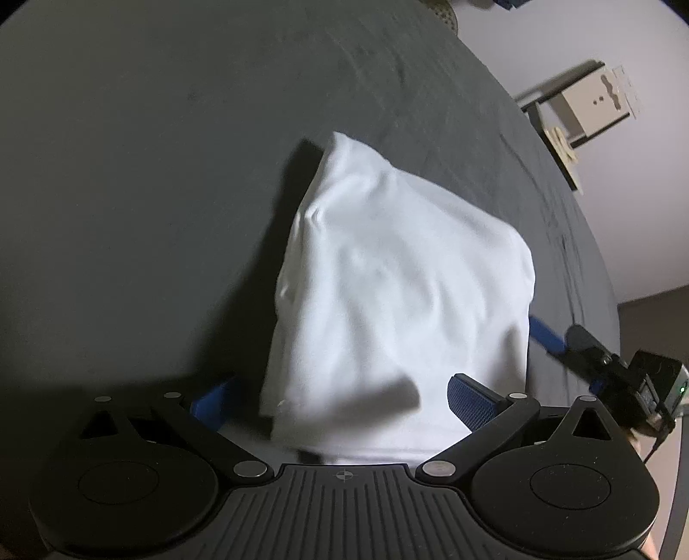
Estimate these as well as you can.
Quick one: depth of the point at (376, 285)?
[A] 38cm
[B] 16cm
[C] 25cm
B
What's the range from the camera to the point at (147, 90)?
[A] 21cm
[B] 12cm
B
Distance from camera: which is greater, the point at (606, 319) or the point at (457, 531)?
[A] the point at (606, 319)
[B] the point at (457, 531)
A
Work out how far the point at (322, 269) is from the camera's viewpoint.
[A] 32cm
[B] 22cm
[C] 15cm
C
